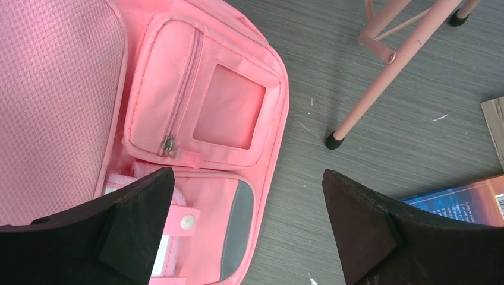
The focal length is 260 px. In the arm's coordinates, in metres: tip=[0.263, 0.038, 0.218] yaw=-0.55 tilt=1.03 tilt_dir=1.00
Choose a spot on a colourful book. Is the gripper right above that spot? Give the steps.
Colourful book: at (469, 203)
Where the gripper would land: (245, 179)
Gap right in the image ≈ 0.290 m
Gap up in the image ≈ -0.031 m
Image right, in the arm's axes = (cos(yaw), sin(yaw)) = (cos(-0.55), sin(-0.55)) = (0.853, -0.523)
Image up, in the arm's axes = (-sin(yaw), cos(yaw)) = (0.523, 0.853)
Move = gap right × image right + gap up × image up = 0.290 × (0.853, -0.523) + (-0.031) × (0.523, 0.853) = (0.231, -0.178) m
New position = tip + move = (0.263, 0.038) + (0.231, -0.178) = (0.494, -0.140) m
Distance to move = √(0.231² + (-0.178)²) = 0.292 m
Lined up (within 0.02 m)? 0.292 ≥ 0.02, so no
